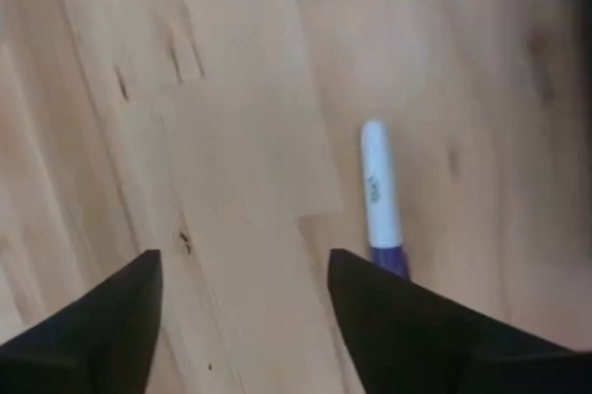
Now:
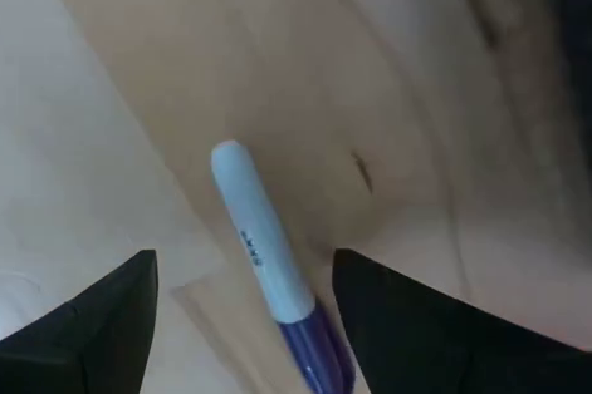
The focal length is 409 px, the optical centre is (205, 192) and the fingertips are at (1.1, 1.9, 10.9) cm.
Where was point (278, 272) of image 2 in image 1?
[386, 210]
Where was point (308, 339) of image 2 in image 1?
[392, 263]
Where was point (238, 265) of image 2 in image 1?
[352, 208]
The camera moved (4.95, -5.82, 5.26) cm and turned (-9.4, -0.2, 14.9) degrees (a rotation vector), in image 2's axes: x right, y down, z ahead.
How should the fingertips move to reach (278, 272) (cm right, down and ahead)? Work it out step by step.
In image 1: (386, 210)
Lens distortion: small
Corrected for the turn = (386, 210) rotated by (9.4, 0.2, -14.9) degrees = (380, 95)
Parallax in y = 95 - 272 = -177 px
Pixels from centre = 95 - 192 = -97 px
Depth = (focal length * move down - pixels from centre * move ahead) / parallax = (409 * (-5.82) - (-97) * 5.26) / (-177) = (-2380.38 - (-510.22)) / (-177) = -1870.16 / (-177) = 10.6 cm
Right of the camera = (x - centre x) * depth / focal length = (278 - 205) * 10.6 / 409 = 1.9 cm
Down from the camera = (y - centre y) * depth / focal length = (272 - 192) * 10.6 / 409 = 2.1 cm
Offset = (right, down, depth) - fingertips = (1.9, 2.1, 10.6) - (1.1, 1.9, 10.9) = (0.8, 0.2, -0.3) cm
Would the fingertips close on that exact spot? yes
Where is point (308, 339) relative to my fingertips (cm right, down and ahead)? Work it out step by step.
In image 1: (392, 263)
Lens distortion: small
Corrected for the turn = (392, 263) rotated by (9.4, 0.2, -14.9) degrees = (396, 146)
Parallax in y = 146 - 339 = -193 px
Pixels from centre = 146 - 192 = -46 px
Depth = (focal length * move down - pixels from centre * move ahead) / parallax = (409 * (-5.82) - (-46) * 5.26) / (-193) = (-2380.38 - (-241.96)) / (-193) = -2138.42 / (-193) = 11.1 cm
Right of the camera = (x - centre x) * depth / focal length = (308 - 205) * 11.1 / 409 = 2.8 cm
Down from the camera = (y - centre y) * depth / focal length = (339 - 192) * 11.1 / 409 = 4.0 cm
Offset = (right, down, depth) - fingertips = (2.8, 4.0, 11.1) - (1.1, 1.9, 10.9) = (1.7, 2.1, 0.2) cm
Would the fingertips close on that exact spot? no
